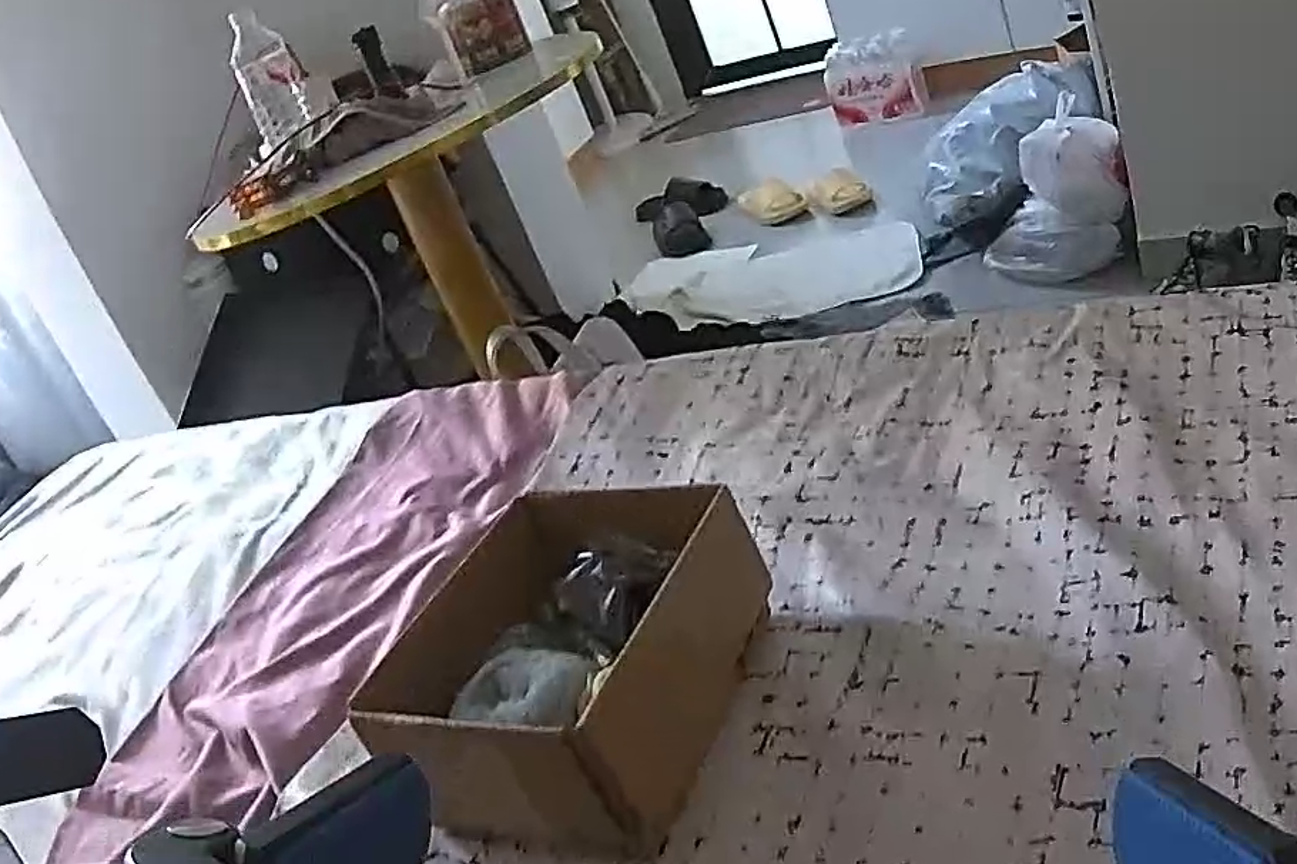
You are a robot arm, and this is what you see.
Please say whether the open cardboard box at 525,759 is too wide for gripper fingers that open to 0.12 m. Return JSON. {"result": true}
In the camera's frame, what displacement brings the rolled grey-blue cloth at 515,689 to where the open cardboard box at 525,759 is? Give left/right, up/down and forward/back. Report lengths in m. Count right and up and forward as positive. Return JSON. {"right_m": 0.021, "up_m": -0.020, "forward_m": -0.072}
